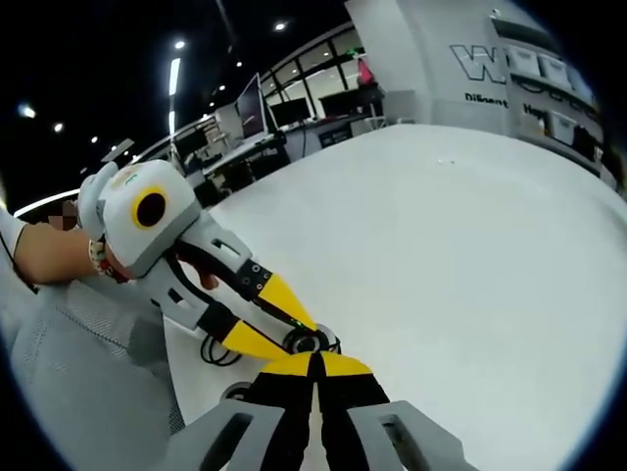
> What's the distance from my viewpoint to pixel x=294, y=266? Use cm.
approx. 23.4 cm
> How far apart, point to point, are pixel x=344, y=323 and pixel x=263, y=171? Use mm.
approx. 2739 mm
